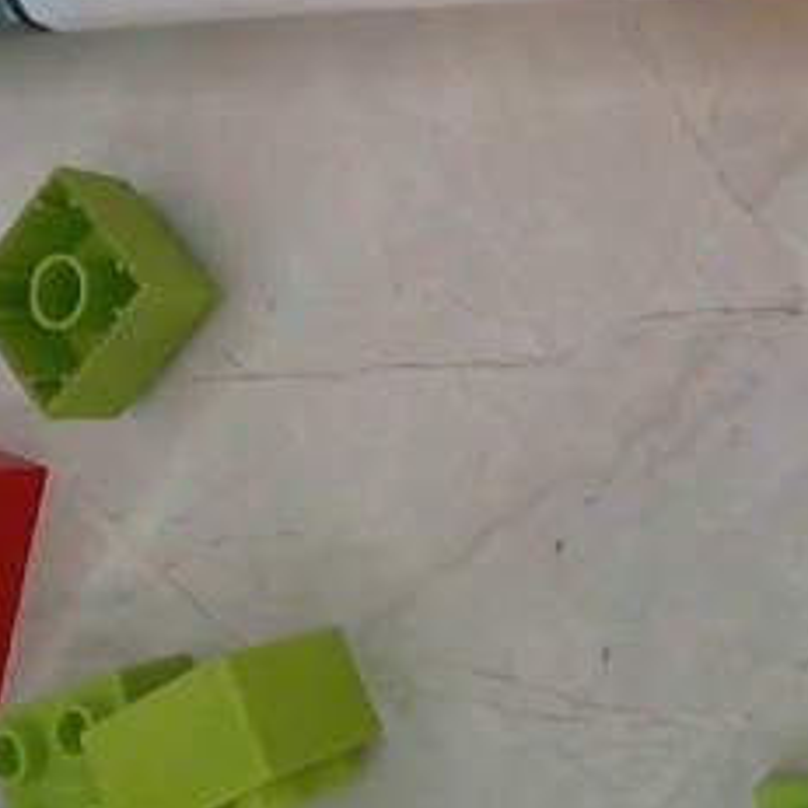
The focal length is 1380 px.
A grasp on the green brick @ (85, 295) requires a jaw opening of about 0.04 meters.
